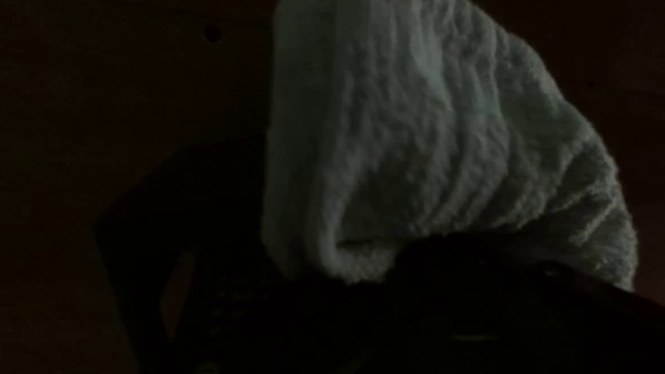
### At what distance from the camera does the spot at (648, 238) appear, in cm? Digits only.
30.2

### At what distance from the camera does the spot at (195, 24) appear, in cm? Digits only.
22.1

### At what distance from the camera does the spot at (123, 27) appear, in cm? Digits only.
21.7

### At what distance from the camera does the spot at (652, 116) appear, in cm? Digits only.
27.7

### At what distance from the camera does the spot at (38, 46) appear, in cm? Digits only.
21.3

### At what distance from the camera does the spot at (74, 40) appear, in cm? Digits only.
21.5

